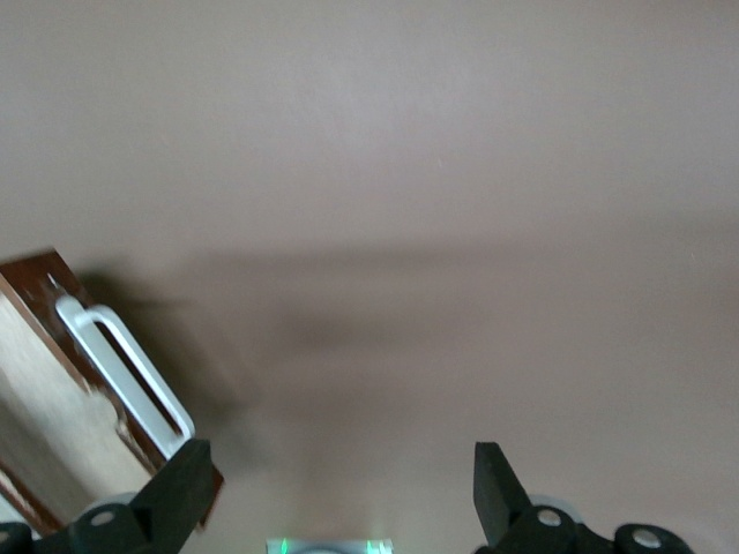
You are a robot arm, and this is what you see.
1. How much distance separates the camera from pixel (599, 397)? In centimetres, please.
About 62.7 centimetres.
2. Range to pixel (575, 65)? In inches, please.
19.7 inches or so.
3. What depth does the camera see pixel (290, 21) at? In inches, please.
Pixel (290, 21) sits about 19.3 inches away.
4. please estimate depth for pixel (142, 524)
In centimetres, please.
Somewhere near 10.8 centimetres.
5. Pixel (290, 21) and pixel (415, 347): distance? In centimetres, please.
I'd say 41.9 centimetres.
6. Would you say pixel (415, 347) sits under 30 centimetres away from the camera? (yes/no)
no
